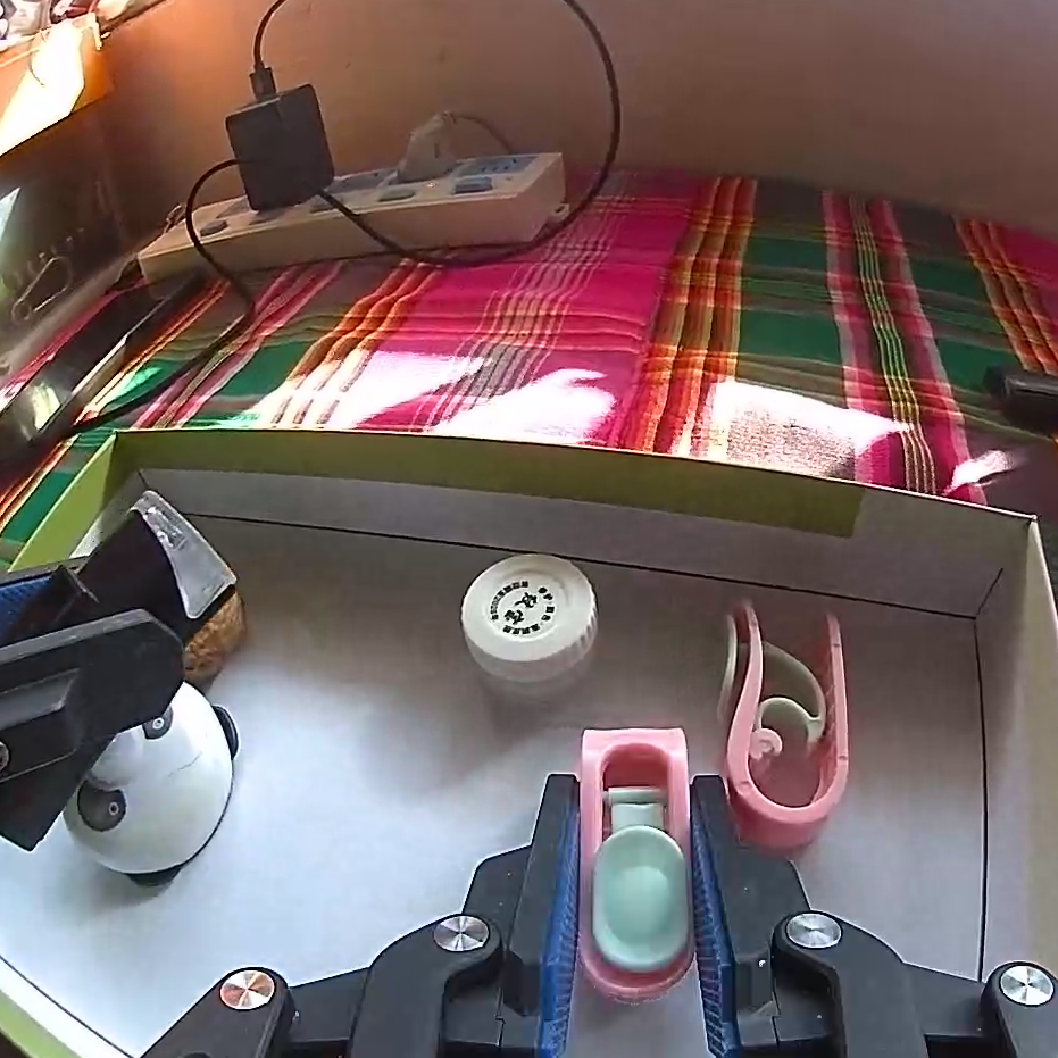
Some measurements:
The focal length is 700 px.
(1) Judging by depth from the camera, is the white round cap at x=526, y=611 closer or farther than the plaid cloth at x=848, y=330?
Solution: closer
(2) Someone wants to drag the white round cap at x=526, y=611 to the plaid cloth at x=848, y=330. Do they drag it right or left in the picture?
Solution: right
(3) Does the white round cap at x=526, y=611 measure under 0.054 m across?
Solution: yes
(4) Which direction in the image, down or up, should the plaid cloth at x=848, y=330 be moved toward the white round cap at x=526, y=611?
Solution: down
